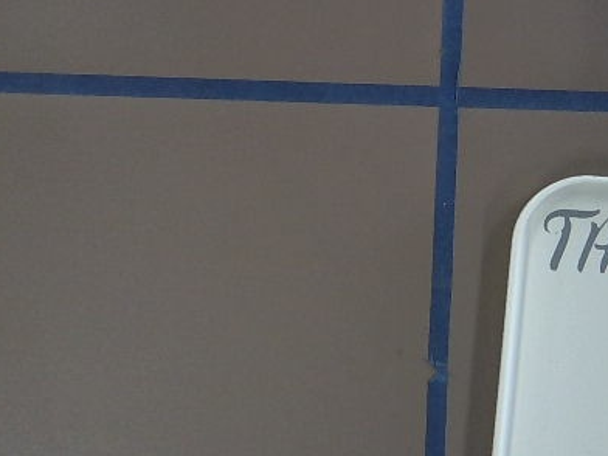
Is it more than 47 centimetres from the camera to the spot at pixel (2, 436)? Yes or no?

No

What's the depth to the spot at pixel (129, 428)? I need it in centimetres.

37.2 centimetres

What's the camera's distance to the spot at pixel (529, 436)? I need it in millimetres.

359 millimetres

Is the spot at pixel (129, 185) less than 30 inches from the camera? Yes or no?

Yes

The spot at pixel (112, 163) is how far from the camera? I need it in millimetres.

356 millimetres

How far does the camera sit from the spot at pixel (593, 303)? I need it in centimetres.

35.0 centimetres

